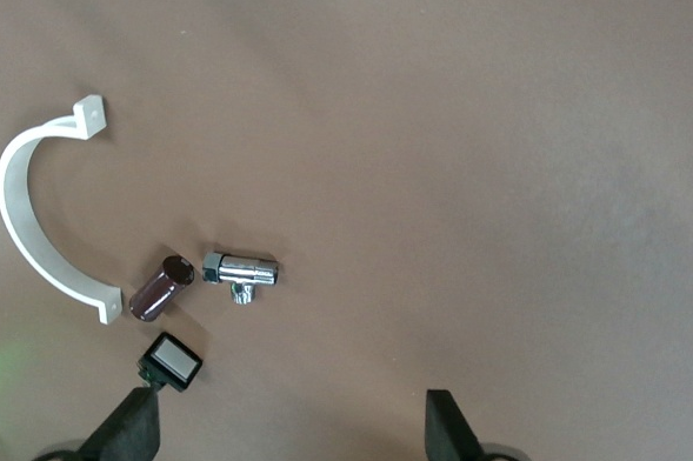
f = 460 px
Question: Tell me the gap between the fingertips and the white clip. In metres, please. Number only.
Answer: 0.265

